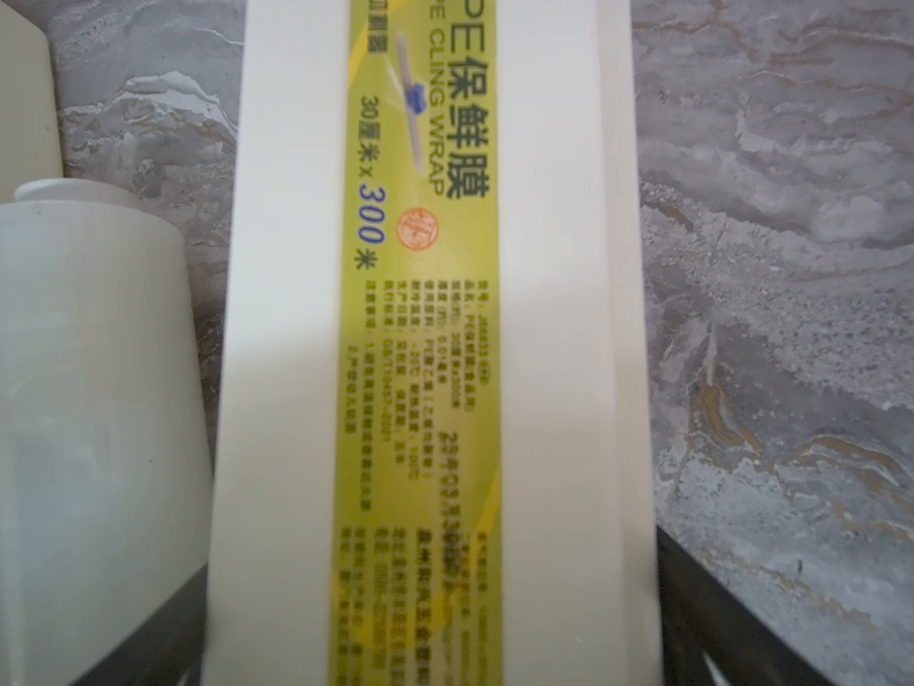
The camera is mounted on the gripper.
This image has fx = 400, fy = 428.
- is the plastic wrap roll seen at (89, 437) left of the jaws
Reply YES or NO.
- YES
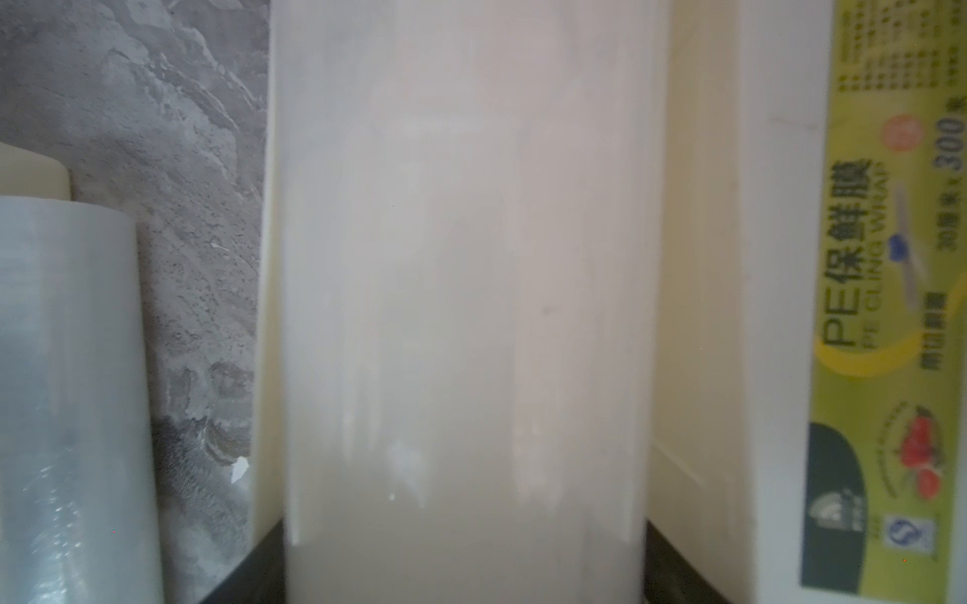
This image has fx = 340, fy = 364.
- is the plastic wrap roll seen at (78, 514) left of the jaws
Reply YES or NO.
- YES
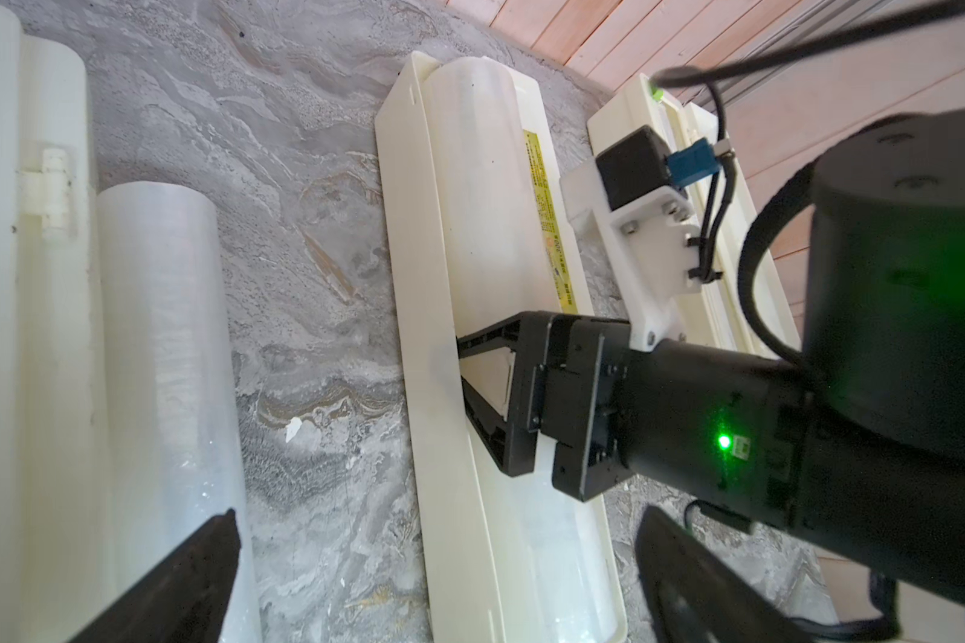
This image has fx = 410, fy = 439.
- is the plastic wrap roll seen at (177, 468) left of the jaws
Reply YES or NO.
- YES
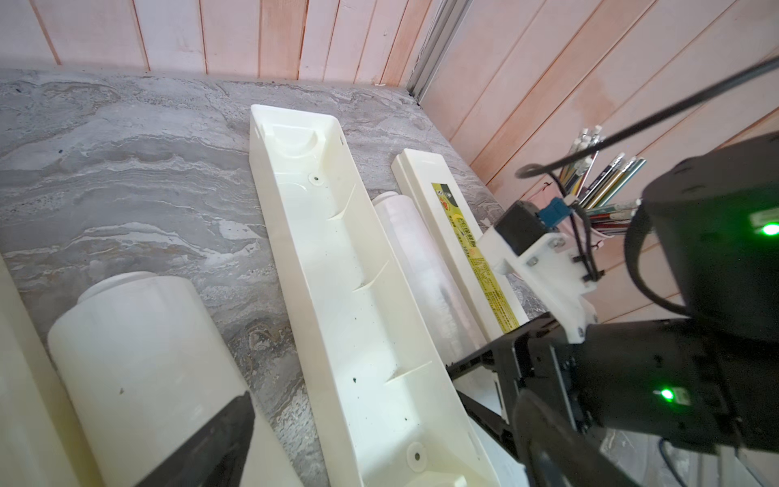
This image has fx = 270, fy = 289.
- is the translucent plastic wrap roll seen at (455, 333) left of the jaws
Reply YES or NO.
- NO
